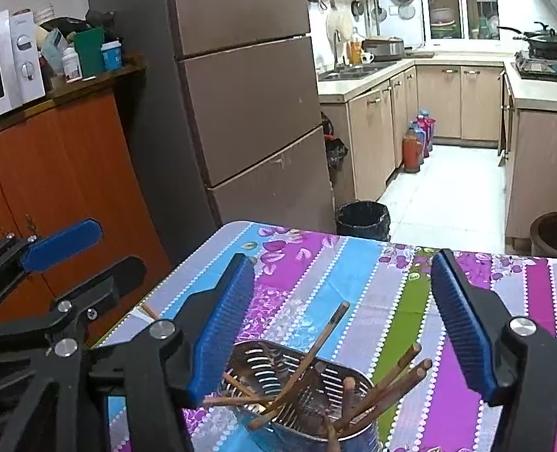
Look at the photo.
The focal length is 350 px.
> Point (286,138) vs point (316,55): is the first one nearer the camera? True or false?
true
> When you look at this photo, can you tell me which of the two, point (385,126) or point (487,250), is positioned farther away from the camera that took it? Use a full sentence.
Of the pair point (385,126) and point (487,250), the one farther out is point (385,126).
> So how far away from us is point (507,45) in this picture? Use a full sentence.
In this image, the depth of point (507,45) is roughly 2.39 m.
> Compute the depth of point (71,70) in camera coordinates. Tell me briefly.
The camera's distance to point (71,70) comes out to 0.73 m.
